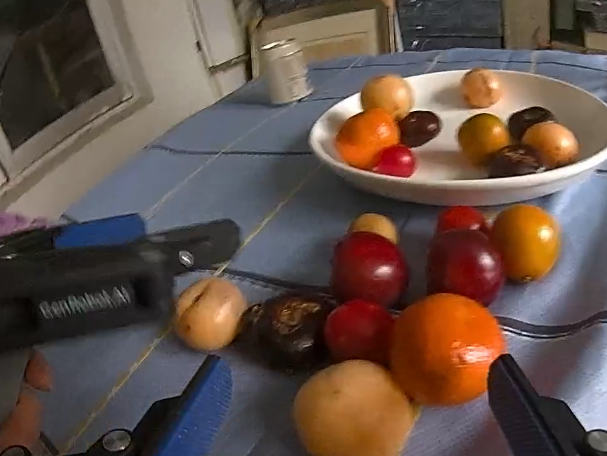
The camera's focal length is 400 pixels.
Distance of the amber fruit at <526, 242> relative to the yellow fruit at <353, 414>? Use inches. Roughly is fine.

4 inches.

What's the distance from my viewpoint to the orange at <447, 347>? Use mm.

135 millimetres.

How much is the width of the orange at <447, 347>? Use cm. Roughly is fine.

4 centimetres.

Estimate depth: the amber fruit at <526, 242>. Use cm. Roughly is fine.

18 centimetres.

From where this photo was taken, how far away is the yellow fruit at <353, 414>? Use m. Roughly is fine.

0.13 metres.

